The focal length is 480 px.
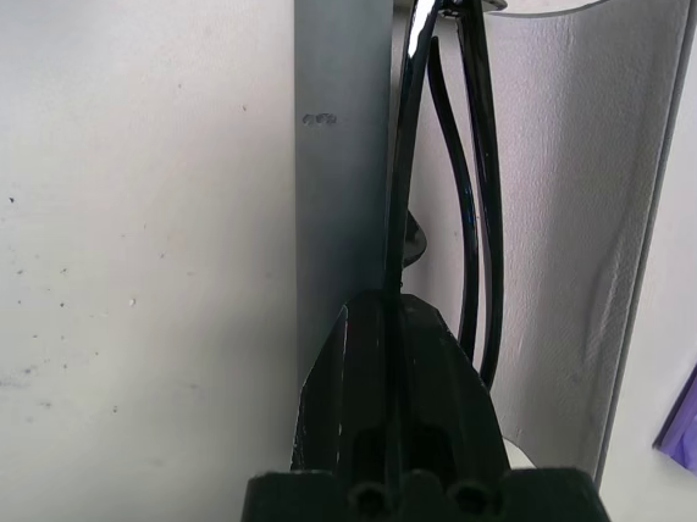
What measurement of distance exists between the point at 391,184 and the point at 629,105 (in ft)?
0.200

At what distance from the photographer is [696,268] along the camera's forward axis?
0.195 m

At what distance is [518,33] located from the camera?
0.142 metres

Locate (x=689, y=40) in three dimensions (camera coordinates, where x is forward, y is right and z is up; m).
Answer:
(0.106, 0.074, 0.048)

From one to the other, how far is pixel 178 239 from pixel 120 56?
0.049 meters

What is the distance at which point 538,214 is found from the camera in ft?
0.520

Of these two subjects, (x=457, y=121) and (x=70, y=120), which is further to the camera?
(x=457, y=121)

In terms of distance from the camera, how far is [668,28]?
0.351 ft

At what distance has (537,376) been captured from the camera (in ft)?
0.511

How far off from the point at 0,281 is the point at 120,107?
57 mm

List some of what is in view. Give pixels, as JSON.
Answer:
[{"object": "folded black sunglasses", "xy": [410, 135]}]

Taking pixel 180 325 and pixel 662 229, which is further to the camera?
pixel 662 229

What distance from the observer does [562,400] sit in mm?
145

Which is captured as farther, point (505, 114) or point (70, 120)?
point (505, 114)

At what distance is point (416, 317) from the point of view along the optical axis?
10.3 cm

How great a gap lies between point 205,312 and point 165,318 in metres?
0.012

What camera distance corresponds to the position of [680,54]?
4.21 inches

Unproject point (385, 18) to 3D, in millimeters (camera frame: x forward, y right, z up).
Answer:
(115, 9, 58)
